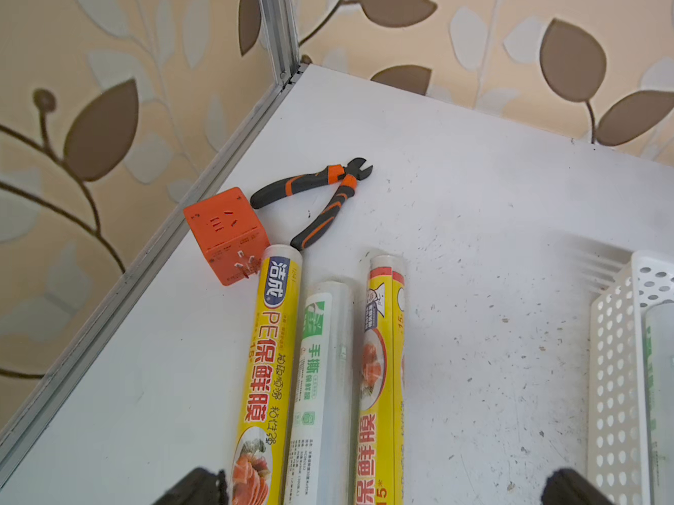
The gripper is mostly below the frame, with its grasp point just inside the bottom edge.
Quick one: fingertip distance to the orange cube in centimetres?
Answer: about 28.9 centimeters
